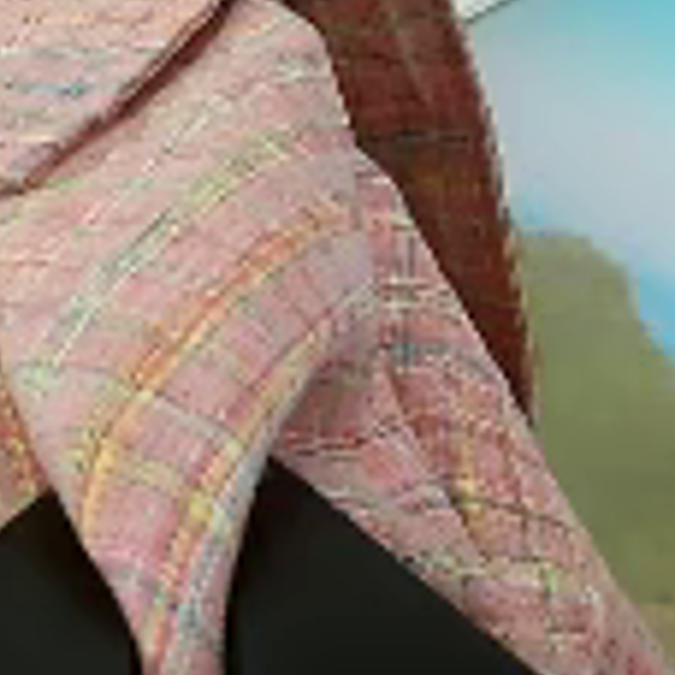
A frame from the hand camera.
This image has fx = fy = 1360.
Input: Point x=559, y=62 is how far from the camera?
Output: 1082 millimetres
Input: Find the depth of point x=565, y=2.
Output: 1196 millimetres
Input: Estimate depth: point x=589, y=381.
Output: 708 millimetres
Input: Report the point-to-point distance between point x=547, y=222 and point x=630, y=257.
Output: 84 millimetres
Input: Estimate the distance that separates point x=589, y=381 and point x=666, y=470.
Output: 89 millimetres
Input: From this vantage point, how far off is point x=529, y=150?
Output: 964 millimetres
